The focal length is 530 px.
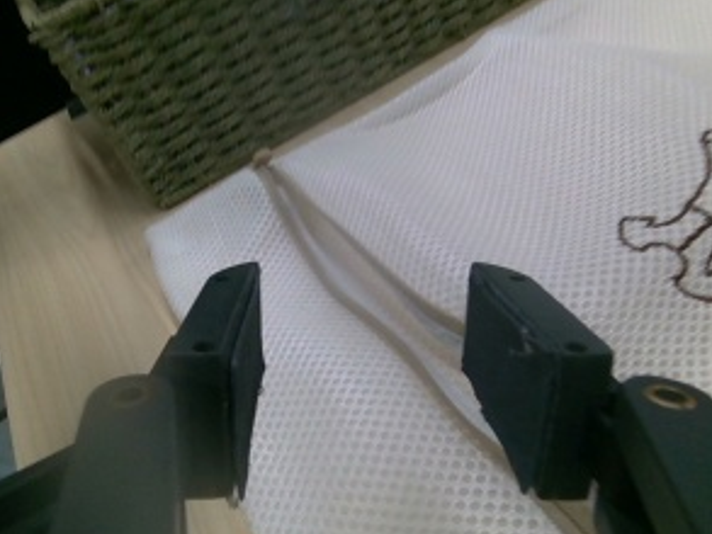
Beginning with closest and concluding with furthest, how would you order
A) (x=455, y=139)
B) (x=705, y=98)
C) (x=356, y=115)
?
(x=705, y=98), (x=455, y=139), (x=356, y=115)

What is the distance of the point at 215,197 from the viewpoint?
0.284 m

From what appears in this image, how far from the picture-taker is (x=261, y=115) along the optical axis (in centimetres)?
32.5

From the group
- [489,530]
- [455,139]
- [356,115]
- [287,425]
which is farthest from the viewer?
[356,115]

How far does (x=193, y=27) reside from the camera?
0.927 ft

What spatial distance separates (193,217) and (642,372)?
0.218m

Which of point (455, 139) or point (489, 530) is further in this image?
point (455, 139)

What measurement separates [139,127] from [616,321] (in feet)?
0.838

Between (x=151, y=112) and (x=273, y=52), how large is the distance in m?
0.081

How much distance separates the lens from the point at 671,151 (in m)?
0.221

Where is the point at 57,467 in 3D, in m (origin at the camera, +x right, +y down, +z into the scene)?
(-0.036, 0.024, 0.061)

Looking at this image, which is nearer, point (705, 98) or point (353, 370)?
point (353, 370)

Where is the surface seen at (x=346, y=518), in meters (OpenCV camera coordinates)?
(-0.003, 0.079, 0.164)

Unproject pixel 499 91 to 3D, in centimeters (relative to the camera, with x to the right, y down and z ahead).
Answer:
(7.8, -9.6, 29.5)

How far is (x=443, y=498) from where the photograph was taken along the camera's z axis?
162 millimetres

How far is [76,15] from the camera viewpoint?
0.248 meters

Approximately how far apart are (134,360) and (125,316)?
33 millimetres

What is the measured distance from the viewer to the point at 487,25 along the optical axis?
1.256ft

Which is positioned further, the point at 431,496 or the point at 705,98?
the point at 705,98

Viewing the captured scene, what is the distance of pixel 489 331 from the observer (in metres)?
0.090

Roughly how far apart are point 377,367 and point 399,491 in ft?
0.154

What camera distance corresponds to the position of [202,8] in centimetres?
28.1
